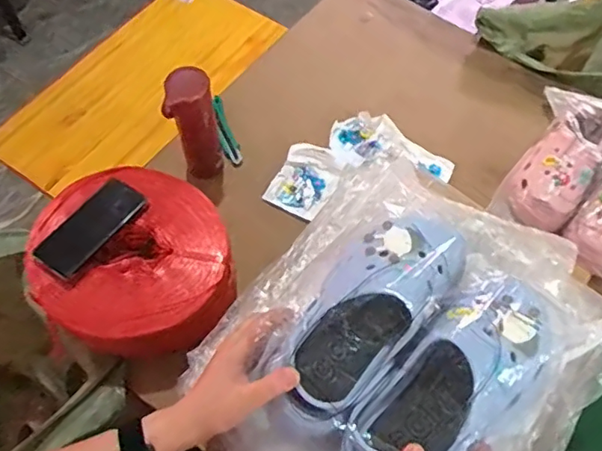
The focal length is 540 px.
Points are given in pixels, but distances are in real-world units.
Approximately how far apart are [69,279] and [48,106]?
0.463m

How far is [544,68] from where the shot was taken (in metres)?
1.140

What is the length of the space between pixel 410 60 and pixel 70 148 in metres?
0.723

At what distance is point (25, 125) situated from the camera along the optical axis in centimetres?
103.8

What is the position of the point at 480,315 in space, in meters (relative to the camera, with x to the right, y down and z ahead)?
(0.167, 0.084, 0.506)

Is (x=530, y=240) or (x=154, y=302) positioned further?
(x=154, y=302)

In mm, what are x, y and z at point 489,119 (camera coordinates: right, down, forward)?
(387, -219, 1114)

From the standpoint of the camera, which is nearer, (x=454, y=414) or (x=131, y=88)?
(x=454, y=414)

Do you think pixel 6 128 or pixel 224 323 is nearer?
pixel 224 323

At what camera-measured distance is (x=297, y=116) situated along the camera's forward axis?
3.813 feet

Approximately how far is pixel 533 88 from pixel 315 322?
33.32 inches

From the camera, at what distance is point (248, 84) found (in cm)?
114.2

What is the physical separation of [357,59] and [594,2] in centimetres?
51.2

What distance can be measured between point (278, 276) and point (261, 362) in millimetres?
124

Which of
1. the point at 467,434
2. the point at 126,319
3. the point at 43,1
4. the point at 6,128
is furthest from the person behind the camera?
the point at 43,1

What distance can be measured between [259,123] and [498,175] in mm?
496

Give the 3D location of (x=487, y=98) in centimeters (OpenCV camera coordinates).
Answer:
(38.8, -26.4, 113.1)

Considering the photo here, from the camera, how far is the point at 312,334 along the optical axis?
498 millimetres

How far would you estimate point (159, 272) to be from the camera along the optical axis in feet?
2.504

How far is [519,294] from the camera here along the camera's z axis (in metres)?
0.532

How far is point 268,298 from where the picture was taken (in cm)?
62.3

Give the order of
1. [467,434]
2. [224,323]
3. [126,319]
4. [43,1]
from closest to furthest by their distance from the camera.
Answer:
[467,434], [224,323], [126,319], [43,1]

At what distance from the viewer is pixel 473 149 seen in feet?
3.619
